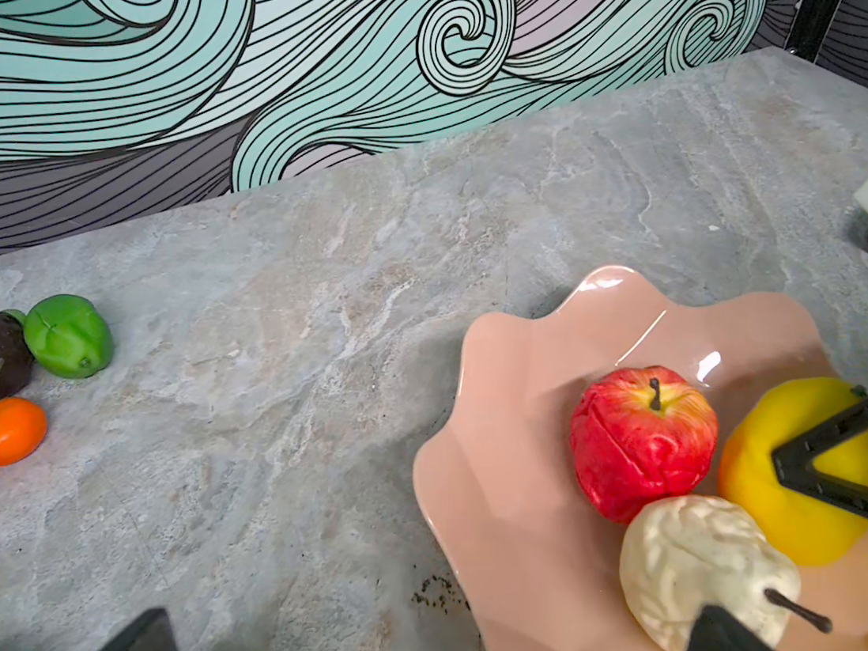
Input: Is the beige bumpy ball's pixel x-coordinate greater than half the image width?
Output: yes
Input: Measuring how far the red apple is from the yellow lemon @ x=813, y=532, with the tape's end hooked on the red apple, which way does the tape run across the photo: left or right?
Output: right
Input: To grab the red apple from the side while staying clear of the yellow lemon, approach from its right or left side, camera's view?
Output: left
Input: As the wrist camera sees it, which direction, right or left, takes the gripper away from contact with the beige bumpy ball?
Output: left
